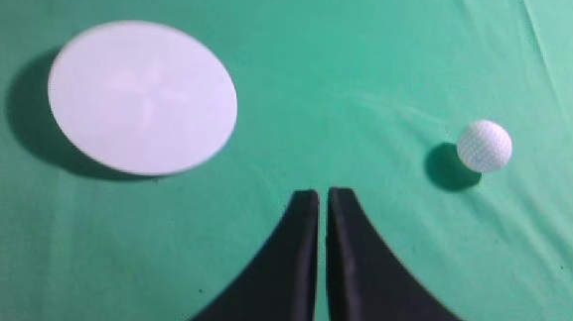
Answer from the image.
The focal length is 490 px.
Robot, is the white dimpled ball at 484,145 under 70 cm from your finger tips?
yes
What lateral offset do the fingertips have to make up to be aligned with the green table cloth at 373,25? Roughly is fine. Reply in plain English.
5 cm to the right or so.
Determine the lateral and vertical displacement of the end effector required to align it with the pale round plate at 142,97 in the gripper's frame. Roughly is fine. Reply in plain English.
The sideways and vertical offset from the gripper's axis to the pale round plate at 142,97 is 12 cm to the left and 4 cm down.
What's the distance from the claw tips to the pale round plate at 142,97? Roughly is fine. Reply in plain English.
Around 24 cm, I'd say.
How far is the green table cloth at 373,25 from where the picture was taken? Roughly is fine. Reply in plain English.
47 cm or so.
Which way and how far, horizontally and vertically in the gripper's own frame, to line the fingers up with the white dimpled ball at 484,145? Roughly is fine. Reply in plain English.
Move the gripper 12 cm to the right and 9 cm down.
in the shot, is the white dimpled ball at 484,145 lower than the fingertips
No.
